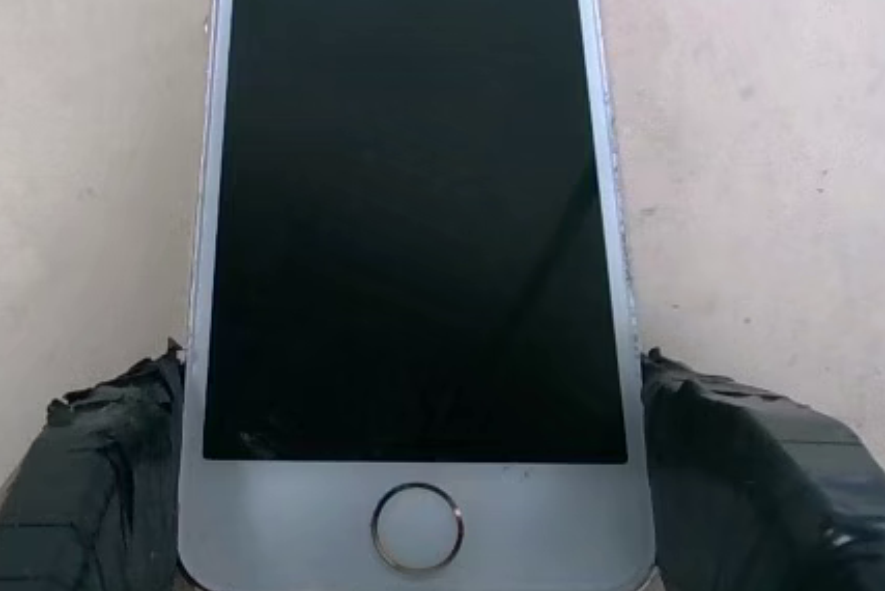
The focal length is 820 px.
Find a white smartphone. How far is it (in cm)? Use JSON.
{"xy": [411, 208], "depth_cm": 10.3}
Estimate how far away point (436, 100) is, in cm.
10.8
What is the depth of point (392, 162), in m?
0.105
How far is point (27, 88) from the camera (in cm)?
11.5
